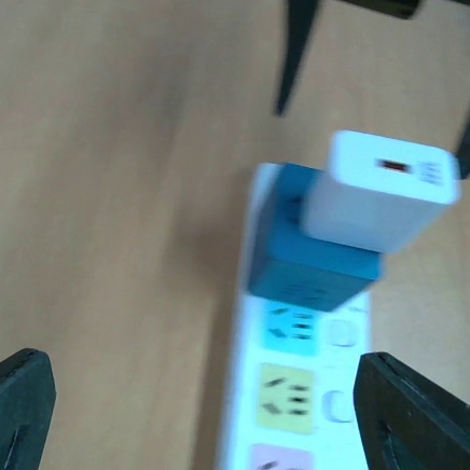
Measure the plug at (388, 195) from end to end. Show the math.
Actual size ≈ 5.3 cm
Opposite edges: (316, 180), (445, 208)
Size in pixels = √((445 − 316)² + (208 − 180)²) = 132 px
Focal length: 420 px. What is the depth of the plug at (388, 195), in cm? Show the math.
Distance from the camera = focal length × actual size / size in pixels = 420 × 5.3 / 132 = 16.9 cm
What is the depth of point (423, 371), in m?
0.279
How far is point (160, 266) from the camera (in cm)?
29.3
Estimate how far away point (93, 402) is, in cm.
25.1
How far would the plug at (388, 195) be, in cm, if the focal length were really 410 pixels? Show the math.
Distance from the camera = focal length × actual size / size in pixels = 410 × 5.3 / 132 = 16.5 cm
